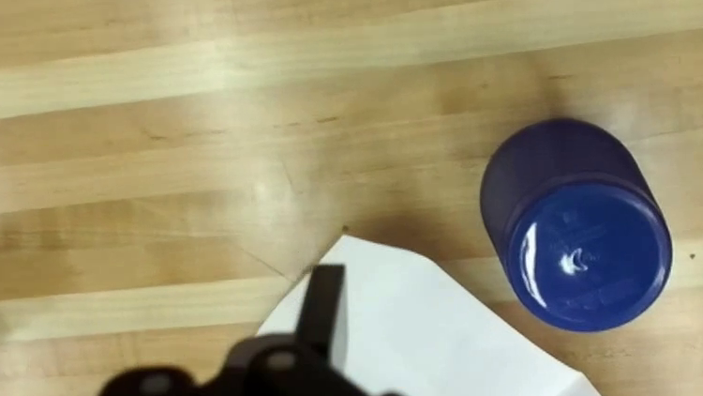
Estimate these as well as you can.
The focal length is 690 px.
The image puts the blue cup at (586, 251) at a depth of 23.5 cm.
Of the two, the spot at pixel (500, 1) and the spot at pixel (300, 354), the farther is the spot at pixel (500, 1).
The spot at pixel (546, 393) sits 37.2 cm from the camera.
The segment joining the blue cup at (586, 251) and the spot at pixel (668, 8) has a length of 14.8 cm.
